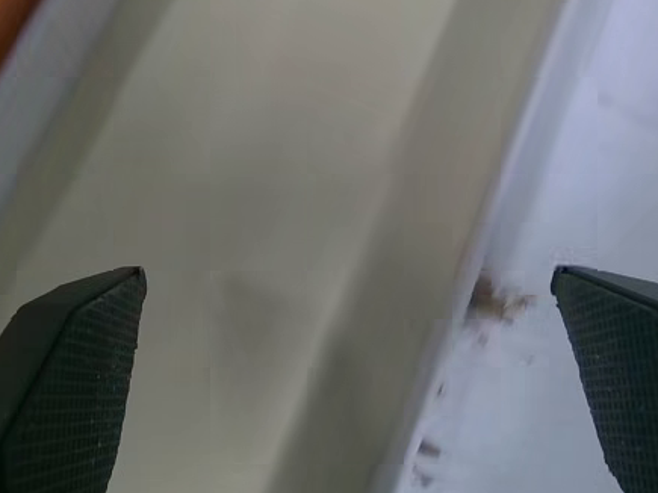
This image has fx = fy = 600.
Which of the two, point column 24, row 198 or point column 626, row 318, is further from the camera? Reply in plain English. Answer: It's point column 24, row 198.
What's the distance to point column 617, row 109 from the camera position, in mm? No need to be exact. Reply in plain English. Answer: Its depth is about 139 mm.
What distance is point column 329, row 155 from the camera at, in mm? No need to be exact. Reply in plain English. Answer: Looks like 137 mm.
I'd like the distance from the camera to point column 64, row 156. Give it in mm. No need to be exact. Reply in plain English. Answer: Looks like 128 mm.
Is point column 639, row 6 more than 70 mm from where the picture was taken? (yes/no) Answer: yes
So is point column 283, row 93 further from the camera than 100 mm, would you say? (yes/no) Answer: yes
